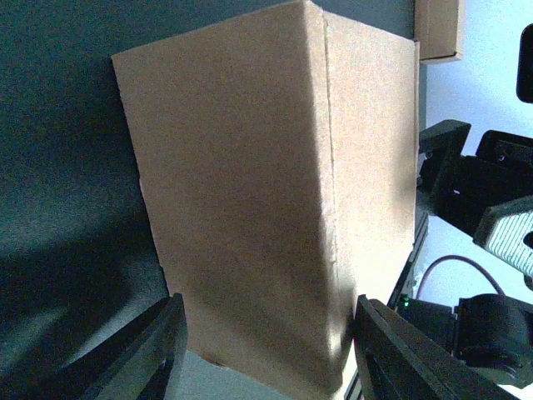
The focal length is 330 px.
Q1. End effector frame, image vertical: up or down toward the cardboard near column 272, row 117?
A1. up

